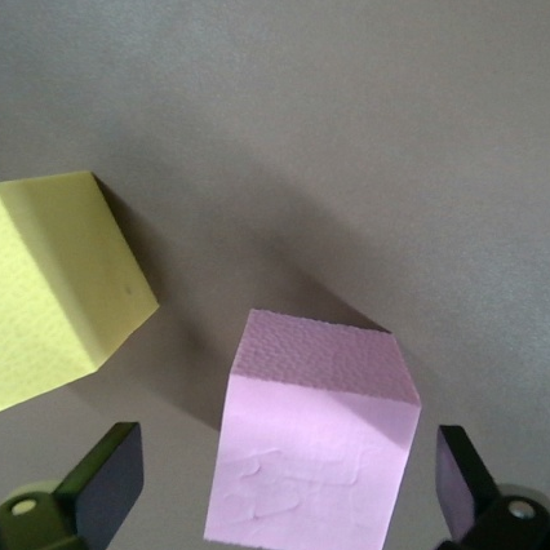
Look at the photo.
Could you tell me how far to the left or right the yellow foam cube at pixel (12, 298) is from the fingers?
77 millimetres to the left.
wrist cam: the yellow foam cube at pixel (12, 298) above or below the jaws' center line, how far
54 millimetres up.
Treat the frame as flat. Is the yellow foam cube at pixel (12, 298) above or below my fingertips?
Above.
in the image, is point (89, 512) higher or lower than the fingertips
Lower.
